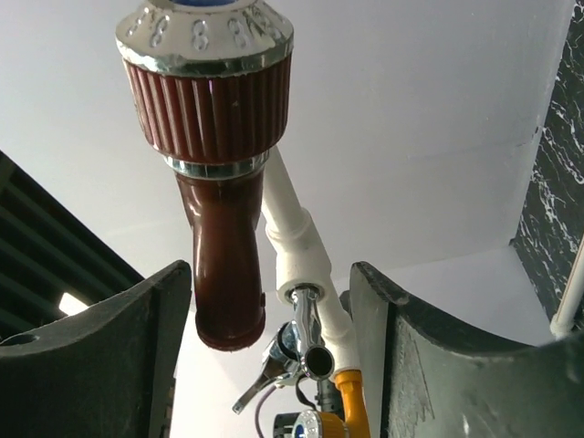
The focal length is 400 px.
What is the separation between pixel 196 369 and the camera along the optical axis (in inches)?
42.48

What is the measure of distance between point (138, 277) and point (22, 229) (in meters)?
1.001

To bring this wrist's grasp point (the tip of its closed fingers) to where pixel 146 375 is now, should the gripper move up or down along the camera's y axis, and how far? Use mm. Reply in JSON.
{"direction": "down", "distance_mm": 21}

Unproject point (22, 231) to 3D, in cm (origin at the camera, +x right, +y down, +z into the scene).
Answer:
(-136.4, 6.2, 197.5)

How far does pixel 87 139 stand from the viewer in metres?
0.712

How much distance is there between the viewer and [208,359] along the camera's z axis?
108.3cm

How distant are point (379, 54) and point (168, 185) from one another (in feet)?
1.555

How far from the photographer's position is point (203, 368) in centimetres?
107.3

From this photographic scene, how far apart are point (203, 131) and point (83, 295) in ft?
8.611

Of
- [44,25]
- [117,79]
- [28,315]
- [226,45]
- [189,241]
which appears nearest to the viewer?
[226,45]

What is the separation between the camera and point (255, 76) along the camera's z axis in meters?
0.080

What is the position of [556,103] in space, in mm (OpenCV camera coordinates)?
(422, -185, 630)

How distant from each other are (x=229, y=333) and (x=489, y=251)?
1062 millimetres

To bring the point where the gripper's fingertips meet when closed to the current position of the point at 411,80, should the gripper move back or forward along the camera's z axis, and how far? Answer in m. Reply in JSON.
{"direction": "forward", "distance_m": 0.491}

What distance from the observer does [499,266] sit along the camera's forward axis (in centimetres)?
100.4

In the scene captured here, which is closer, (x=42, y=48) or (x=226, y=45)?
(x=226, y=45)

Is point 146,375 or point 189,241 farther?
point 189,241

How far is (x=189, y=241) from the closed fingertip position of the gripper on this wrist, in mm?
847

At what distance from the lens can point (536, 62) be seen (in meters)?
0.612

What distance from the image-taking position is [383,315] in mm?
98

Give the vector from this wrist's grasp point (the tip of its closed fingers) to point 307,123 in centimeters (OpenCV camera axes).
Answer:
(3.5, -18.8, 55.5)

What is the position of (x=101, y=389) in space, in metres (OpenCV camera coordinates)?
(-0.037, 0.033, 0.077)

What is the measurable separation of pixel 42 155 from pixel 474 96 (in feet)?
2.583

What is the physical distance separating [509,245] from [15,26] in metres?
1.117

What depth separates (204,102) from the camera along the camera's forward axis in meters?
0.080

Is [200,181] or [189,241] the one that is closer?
[200,181]

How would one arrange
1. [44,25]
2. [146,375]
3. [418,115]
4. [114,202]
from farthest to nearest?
[114,202]
[418,115]
[44,25]
[146,375]
